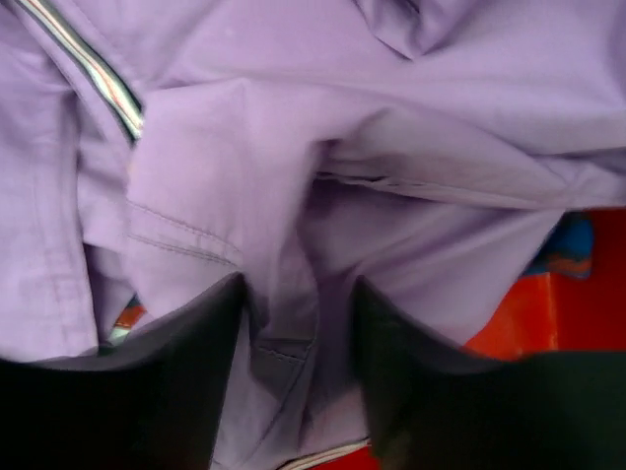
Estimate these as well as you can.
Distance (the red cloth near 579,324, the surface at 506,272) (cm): 8.7
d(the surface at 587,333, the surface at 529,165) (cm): 12.2
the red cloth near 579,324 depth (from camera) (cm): 20.0
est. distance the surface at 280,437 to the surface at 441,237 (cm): 9.5
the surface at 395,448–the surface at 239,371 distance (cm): 7.3
